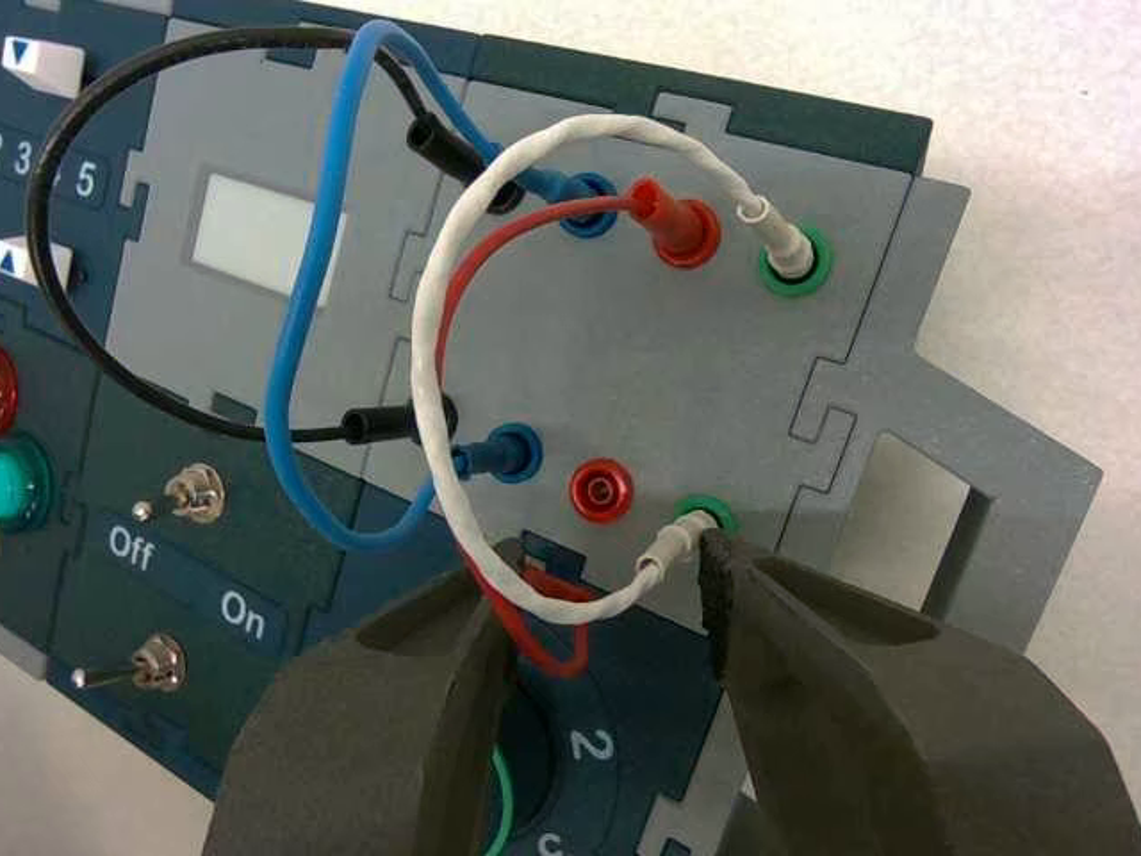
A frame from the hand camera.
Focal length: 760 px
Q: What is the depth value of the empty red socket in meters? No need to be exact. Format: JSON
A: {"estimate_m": 0.16}
